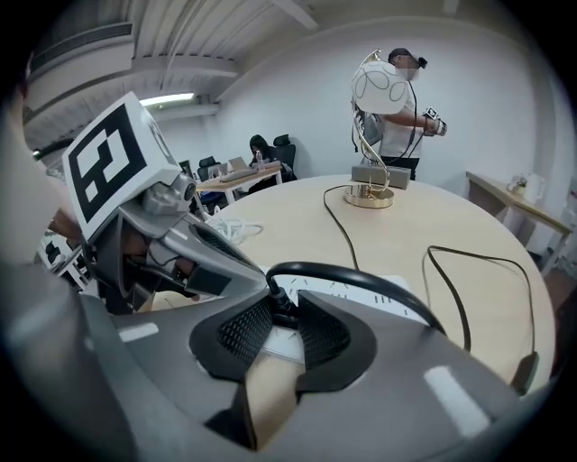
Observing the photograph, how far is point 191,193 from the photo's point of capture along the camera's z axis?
10.4cm

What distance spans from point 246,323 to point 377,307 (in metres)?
0.111

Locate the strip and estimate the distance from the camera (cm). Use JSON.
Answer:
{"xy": [356, 291], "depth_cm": 11.8}

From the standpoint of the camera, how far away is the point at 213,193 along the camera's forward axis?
1.984m

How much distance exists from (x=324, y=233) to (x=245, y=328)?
21.3cm

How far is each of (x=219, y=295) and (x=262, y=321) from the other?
0.040 meters

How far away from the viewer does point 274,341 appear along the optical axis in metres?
0.089

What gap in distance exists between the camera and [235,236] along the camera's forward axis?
0.265m

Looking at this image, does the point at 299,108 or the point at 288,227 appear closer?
the point at 288,227

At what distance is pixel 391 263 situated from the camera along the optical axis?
16.5 cm

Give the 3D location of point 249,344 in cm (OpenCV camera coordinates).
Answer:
(-2.8, 8.4, 7.8)

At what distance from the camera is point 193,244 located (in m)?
0.080

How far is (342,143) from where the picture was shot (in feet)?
4.647

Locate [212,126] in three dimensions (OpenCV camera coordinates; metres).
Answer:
(-1.838, -2.402, 2.569)

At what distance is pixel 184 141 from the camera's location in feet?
7.860

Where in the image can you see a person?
(397, 109)

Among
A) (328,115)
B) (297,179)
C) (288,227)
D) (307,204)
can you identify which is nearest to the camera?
(288,227)

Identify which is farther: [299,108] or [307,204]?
[299,108]

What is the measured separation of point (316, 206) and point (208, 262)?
329 mm
